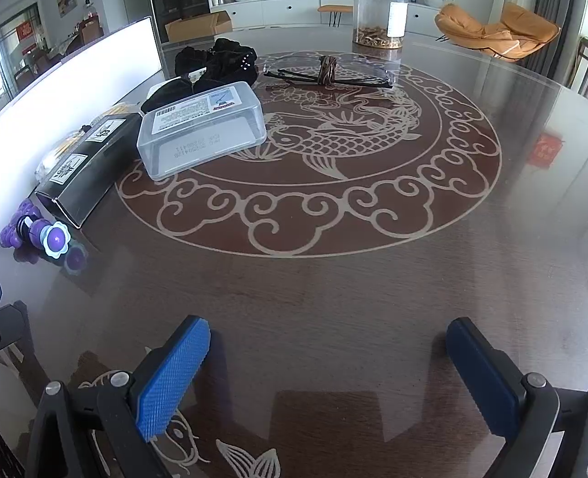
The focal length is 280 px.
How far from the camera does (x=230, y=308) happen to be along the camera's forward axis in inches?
4.74

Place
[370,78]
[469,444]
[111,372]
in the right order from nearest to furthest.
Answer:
[469,444] → [111,372] → [370,78]

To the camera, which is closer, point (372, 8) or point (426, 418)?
point (426, 418)

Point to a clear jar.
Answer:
[380, 12]

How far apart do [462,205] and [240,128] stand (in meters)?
0.146

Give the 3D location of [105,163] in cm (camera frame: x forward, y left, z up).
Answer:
(16.5, 13.9, 5.3)

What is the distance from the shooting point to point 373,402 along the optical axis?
0.090m

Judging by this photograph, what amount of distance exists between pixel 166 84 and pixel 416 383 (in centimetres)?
28.2

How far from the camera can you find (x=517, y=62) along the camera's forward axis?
1.222 m

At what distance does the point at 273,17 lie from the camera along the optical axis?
2.142 metres

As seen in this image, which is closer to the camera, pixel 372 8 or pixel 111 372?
pixel 111 372

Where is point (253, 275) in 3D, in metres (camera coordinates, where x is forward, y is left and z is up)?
(0.129, 0.019, -0.017)

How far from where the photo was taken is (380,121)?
0.198m

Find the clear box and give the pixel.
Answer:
(200, 135)

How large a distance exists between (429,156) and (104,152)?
0.229 m

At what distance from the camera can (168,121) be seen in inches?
6.27

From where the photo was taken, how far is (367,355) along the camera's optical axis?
10.2 cm

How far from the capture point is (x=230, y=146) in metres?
0.180
